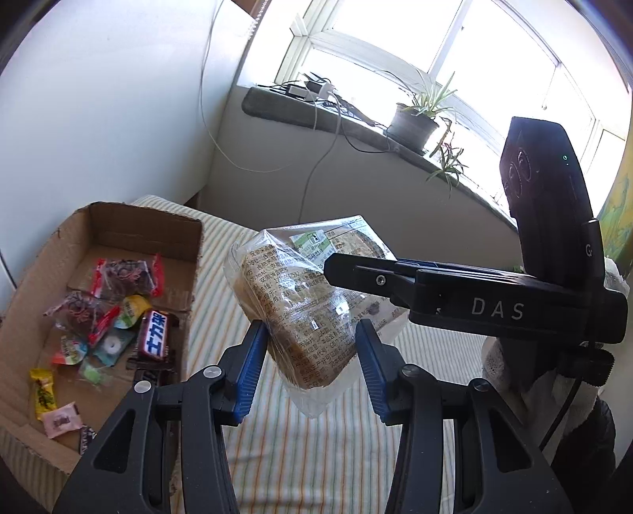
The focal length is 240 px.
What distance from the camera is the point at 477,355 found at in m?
0.349

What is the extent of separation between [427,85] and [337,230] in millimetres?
1452

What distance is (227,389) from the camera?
0.241ft

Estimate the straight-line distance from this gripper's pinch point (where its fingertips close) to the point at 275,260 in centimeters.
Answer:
4.2

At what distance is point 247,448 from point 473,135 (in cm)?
177.8

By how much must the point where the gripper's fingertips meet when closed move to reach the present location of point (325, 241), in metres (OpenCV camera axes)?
(0.009, -0.049, 0.030)

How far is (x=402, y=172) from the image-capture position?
64.2cm

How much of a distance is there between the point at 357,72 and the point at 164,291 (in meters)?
1.427

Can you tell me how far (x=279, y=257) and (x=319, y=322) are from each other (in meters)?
0.044

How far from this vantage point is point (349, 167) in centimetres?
64.8

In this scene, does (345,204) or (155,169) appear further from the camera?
(345,204)

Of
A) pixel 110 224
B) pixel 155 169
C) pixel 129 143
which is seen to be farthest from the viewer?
pixel 155 169

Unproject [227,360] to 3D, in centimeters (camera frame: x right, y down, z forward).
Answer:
(-3.4, 3.9, 8.8)

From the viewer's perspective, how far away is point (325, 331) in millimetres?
122

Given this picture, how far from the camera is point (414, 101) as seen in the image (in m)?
0.569

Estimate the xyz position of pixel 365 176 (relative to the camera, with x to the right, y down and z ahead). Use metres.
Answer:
(0.155, -0.248, 0.660)

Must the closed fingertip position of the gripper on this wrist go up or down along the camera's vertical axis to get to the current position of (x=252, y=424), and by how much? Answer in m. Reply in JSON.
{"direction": "down", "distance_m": 0.107}

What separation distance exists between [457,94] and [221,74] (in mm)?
1392

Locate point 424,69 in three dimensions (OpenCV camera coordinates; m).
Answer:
(0.651, -1.113, 0.954)

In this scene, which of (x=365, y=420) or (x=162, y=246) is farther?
(x=162, y=246)

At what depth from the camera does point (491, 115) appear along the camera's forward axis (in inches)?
41.11

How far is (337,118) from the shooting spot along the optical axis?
57.1 cm

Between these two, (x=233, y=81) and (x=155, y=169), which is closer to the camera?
(x=155, y=169)

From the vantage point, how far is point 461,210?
69.0 cm

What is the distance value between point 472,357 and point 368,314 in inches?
13.81

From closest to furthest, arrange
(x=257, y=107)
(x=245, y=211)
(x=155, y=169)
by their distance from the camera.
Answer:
(x=155, y=169), (x=257, y=107), (x=245, y=211)

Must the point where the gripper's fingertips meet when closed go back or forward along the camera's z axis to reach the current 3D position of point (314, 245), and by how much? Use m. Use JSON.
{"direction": "forward", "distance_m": 0.024}
